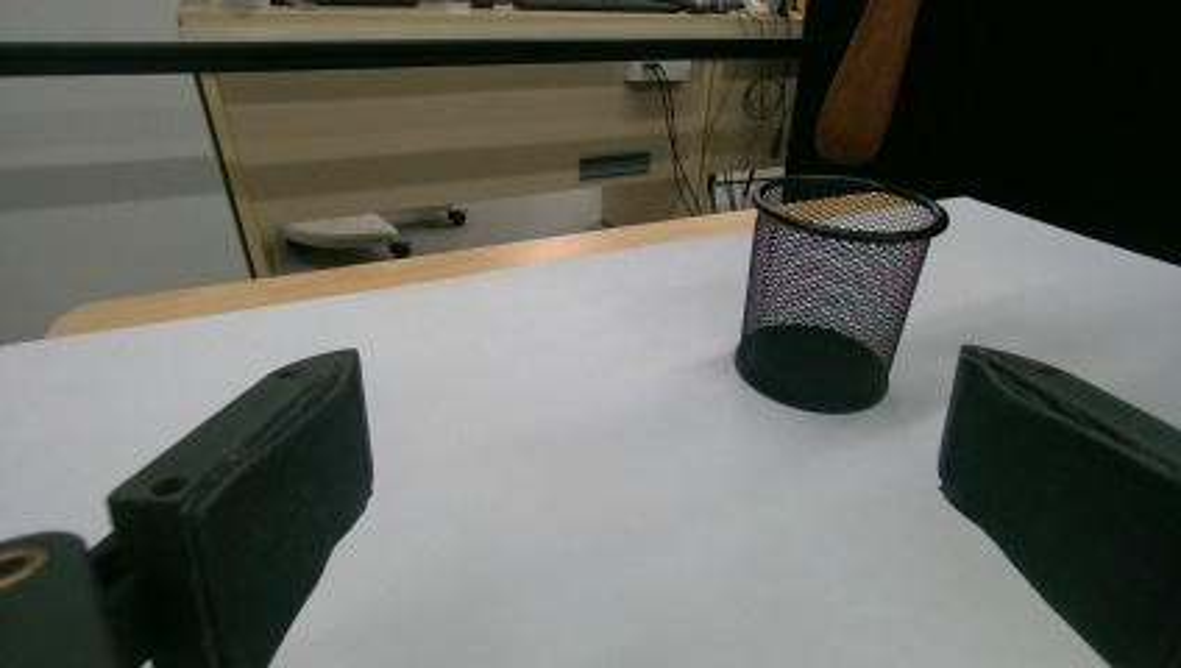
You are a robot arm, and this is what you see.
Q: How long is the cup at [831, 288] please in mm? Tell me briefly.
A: It's 121 millimeters long.
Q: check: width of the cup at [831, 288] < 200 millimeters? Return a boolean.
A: True
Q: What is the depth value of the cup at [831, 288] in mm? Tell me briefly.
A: 275 millimeters, roughly.
